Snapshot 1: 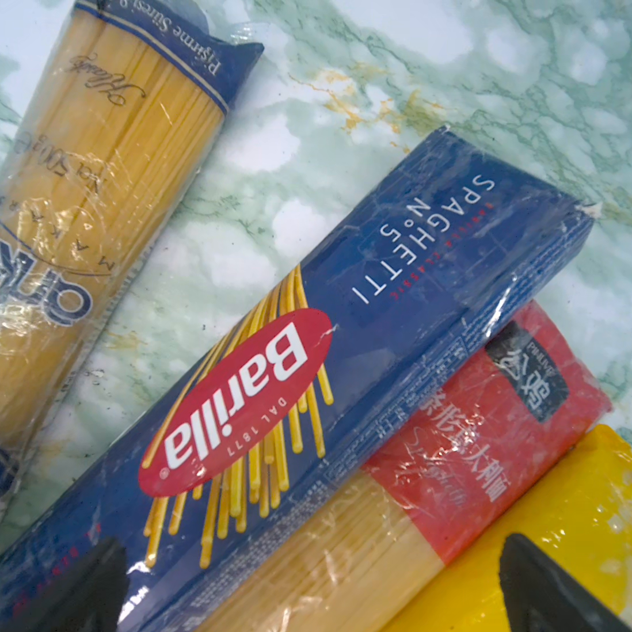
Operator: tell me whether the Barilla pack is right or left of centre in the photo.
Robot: right
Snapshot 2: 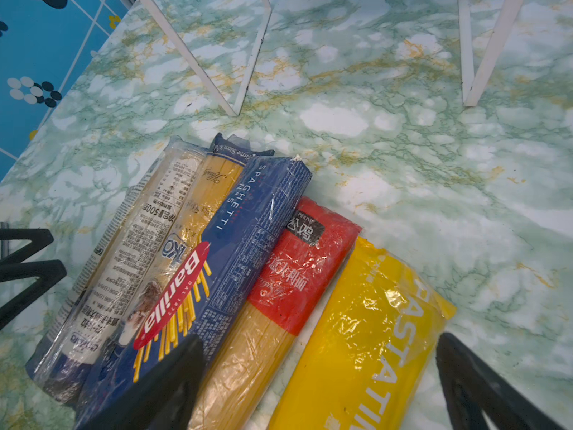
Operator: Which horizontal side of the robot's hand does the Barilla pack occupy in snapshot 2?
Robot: left
